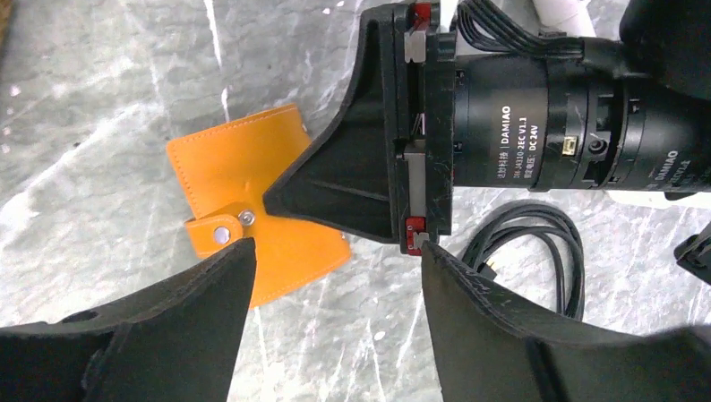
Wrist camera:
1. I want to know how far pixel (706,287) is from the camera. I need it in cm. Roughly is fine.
43cm
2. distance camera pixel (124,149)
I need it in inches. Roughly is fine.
8in
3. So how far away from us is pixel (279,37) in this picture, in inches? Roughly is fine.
9in
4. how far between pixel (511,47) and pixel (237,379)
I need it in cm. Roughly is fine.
25cm
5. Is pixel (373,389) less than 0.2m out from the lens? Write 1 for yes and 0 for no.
0
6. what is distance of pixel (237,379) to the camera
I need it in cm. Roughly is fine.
26cm
